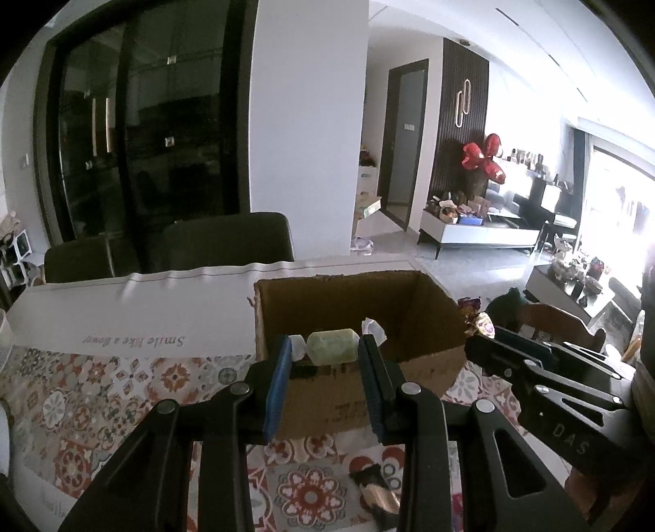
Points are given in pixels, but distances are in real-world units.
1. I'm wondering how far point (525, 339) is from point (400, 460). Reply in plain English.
Straight line: 9 in.
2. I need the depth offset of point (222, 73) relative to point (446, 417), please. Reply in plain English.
About 32 in further away.
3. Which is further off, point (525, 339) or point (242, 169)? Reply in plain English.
Point (242, 169) lies farther out.
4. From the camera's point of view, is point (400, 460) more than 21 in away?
no
